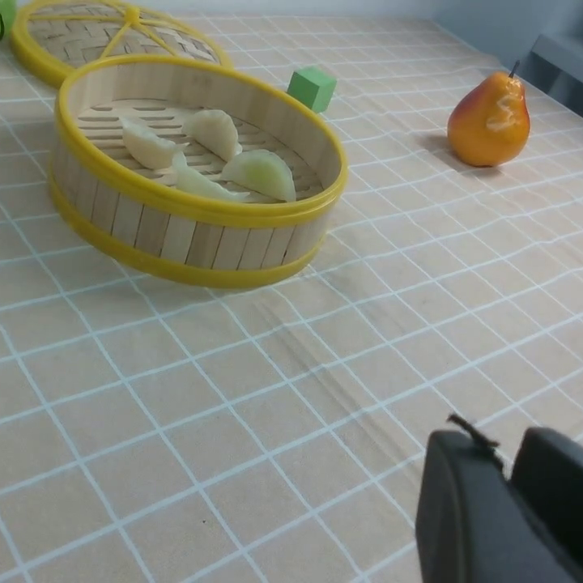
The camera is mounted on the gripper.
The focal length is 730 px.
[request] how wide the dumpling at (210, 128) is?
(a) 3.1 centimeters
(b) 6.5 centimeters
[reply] a
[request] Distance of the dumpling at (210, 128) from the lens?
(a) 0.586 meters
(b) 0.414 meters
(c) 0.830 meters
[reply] a
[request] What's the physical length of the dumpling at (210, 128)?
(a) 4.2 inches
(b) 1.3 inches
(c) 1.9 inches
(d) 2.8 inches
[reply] c
